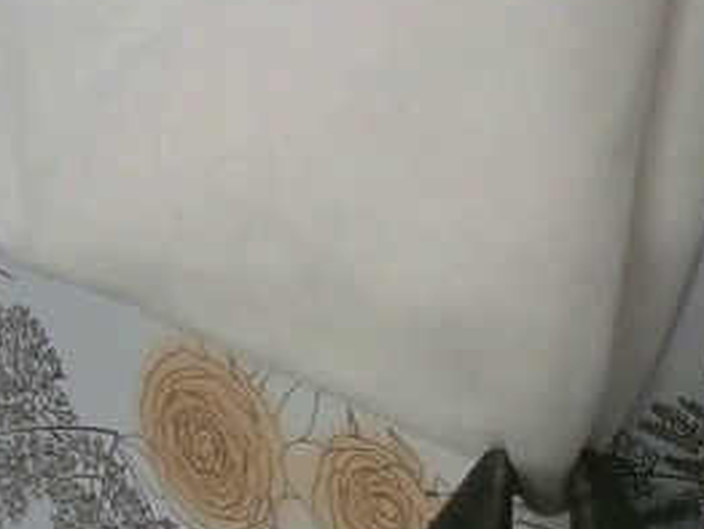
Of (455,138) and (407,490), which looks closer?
(455,138)

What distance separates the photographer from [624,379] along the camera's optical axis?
0.451 feet

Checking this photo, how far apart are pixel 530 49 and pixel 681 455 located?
2.30 inches

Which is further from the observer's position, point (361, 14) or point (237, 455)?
point (237, 455)

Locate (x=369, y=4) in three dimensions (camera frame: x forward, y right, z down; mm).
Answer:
(131, 3, -31)

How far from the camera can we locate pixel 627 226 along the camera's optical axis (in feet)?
0.401

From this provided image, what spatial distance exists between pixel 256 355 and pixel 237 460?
49 mm

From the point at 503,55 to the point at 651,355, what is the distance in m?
0.045

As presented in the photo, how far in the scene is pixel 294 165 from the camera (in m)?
0.141

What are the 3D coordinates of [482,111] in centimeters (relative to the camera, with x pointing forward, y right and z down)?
(12.3, 1.5, -1.8)

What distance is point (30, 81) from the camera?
0.176 metres

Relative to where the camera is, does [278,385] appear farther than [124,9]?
Yes

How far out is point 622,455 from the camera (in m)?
0.144

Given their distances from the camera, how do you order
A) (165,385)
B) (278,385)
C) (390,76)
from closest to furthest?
(390,76) < (278,385) < (165,385)

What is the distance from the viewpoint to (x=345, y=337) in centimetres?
14.5

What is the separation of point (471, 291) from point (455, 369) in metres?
0.012

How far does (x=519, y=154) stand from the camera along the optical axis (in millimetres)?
122

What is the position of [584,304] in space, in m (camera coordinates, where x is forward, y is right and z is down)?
(0.123, 0.027, 0.005)

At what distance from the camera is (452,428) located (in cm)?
14.1

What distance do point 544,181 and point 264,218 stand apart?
0.135 ft

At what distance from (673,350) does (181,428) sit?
110 mm

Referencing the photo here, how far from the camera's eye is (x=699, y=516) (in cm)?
13.7

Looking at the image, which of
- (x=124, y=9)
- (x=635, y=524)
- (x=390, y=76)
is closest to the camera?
(x=635, y=524)
